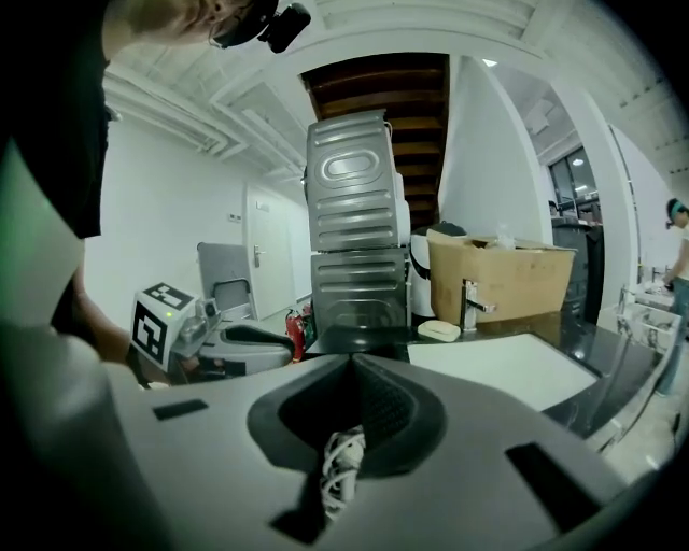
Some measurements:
the spot at (384, 236) z distance from camera: 0.79 metres
Euclidean the spot at (384, 236)–the spot at (270, 161): 2.49 metres
true distance the spot at (268, 270) to the spot at (299, 336): 1.71 metres
farther from lens, the spot at (299, 336) or the spot at (268, 270): The spot at (268, 270)
